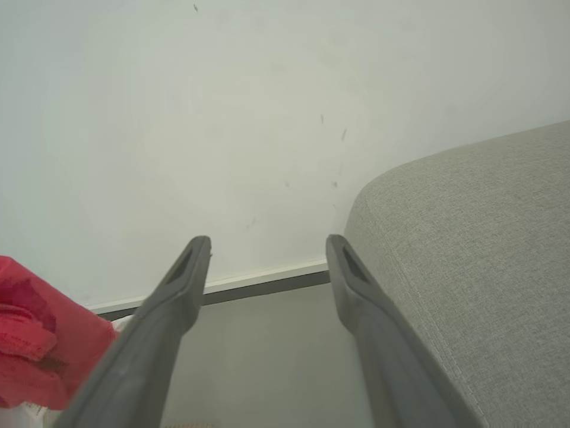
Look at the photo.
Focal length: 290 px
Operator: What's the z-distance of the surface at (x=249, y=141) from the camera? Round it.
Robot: 52 cm
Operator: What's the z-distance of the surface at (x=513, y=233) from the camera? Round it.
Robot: 22 cm
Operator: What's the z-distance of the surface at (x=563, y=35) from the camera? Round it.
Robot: 42 cm
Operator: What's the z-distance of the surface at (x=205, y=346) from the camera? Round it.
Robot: 63 cm
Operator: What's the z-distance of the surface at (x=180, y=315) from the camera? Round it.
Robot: 8 cm
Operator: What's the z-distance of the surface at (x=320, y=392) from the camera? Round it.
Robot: 49 cm
